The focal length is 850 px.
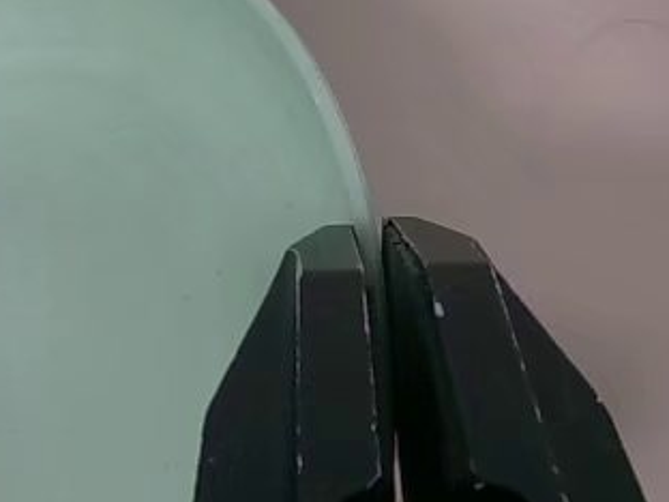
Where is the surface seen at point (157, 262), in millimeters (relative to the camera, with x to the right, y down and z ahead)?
(-28, 2, 133)

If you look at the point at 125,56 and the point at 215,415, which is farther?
the point at 125,56

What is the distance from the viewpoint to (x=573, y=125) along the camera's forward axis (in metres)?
0.148

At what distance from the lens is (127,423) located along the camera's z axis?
0.128 metres

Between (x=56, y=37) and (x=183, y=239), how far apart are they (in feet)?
0.159

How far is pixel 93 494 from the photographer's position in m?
0.127

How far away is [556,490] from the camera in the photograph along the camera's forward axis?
0.066 metres

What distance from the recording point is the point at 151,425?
0.414ft

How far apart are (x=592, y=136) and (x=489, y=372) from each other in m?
0.086

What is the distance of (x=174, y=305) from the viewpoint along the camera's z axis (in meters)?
0.130

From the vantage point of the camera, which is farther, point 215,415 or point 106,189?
point 106,189

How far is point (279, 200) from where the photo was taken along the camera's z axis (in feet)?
0.410

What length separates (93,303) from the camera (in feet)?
0.447

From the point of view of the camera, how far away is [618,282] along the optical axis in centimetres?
14.0

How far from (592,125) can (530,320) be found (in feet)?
0.263

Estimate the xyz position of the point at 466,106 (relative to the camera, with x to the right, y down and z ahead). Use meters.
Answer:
(0.023, -0.026, 0.153)

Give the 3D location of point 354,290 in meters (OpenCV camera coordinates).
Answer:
(0.002, 0.004, 0.081)

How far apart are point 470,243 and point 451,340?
1.7 centimetres

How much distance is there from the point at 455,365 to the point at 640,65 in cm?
9.7
